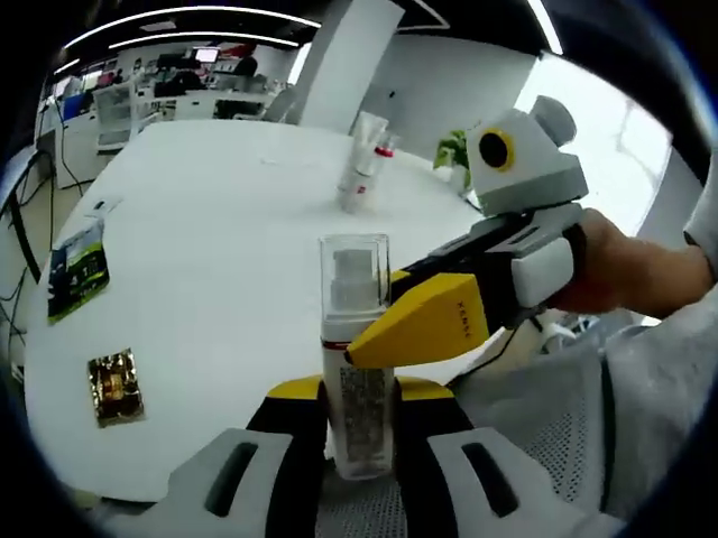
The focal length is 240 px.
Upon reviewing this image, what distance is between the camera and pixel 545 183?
92 millimetres

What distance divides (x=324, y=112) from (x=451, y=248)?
3044 millimetres

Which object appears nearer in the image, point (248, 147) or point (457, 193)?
point (248, 147)

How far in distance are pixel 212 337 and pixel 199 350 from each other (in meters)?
0.018

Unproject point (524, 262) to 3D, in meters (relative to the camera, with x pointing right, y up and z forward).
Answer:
(0.054, 0.002, 0.066)

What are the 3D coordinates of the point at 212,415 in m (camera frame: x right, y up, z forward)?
(-0.114, -0.111, 0.128)

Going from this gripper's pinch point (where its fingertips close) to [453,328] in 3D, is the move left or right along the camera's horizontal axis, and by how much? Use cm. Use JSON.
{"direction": "right", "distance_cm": 3.1}

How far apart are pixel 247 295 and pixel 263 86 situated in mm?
3967

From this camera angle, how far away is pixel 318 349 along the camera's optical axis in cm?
21.3

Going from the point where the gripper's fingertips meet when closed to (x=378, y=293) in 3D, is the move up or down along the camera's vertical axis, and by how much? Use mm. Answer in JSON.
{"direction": "up", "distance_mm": 41}

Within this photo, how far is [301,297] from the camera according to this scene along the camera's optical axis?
0.253m

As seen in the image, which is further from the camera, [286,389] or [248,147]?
[248,147]

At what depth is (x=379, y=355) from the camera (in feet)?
0.230

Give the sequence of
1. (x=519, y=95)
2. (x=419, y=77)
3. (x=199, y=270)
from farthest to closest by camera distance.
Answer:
(x=419, y=77), (x=519, y=95), (x=199, y=270)

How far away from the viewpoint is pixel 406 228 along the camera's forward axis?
0.488 m

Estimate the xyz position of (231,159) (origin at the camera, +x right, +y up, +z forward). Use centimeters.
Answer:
(-31.0, 25.8, 45.8)

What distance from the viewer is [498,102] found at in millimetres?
1809

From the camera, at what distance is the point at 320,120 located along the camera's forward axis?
2503 millimetres

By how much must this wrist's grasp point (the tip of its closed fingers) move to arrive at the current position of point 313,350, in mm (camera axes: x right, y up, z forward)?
(-44, -26, 86)

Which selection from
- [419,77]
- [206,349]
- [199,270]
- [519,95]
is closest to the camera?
[206,349]

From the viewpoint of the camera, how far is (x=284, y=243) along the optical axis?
0.307m

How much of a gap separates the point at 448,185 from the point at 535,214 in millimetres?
1052

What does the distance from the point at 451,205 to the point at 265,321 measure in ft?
2.498

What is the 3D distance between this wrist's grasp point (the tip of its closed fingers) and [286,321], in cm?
12.2

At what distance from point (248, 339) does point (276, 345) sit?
27 millimetres

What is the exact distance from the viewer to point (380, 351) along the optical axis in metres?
0.070

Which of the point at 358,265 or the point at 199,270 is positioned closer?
the point at 358,265
